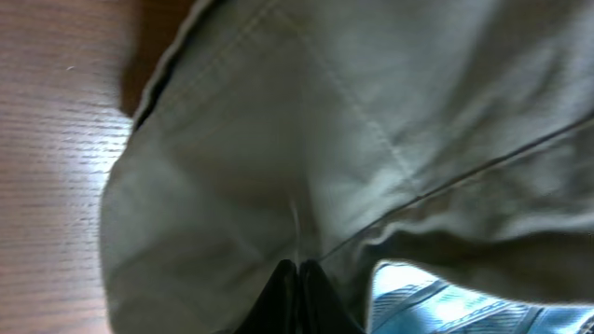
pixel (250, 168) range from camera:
10.7 centimeters
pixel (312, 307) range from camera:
6.3 centimeters
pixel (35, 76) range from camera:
11.4 centimeters
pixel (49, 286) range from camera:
16.2 centimeters
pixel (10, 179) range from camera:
12.8 centimeters
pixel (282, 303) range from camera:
6.6 centimeters
